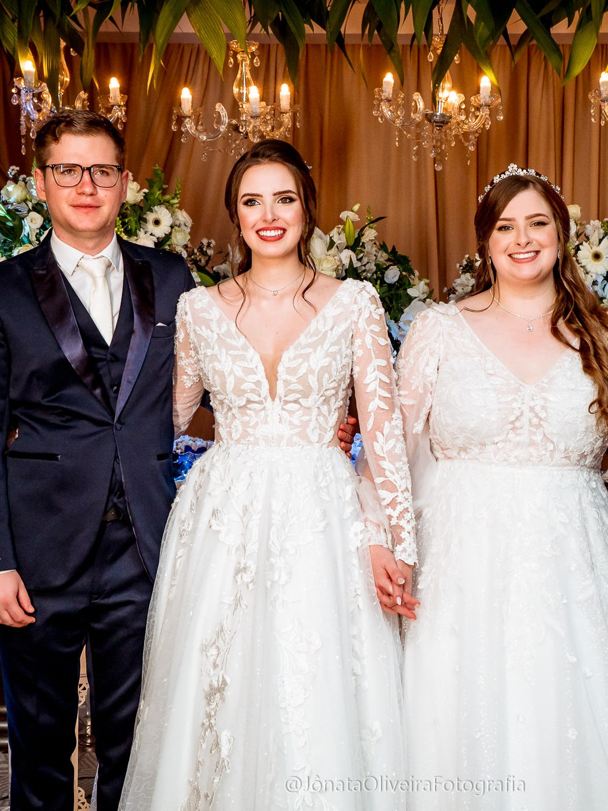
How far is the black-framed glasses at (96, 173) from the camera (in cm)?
272.7
